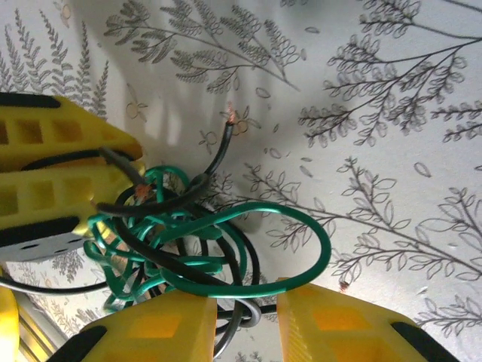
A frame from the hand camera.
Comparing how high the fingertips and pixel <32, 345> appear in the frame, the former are higher.
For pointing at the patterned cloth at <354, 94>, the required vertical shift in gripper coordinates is up.
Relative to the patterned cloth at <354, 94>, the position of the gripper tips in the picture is lower.
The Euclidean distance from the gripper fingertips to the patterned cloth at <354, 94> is 0.073 metres.
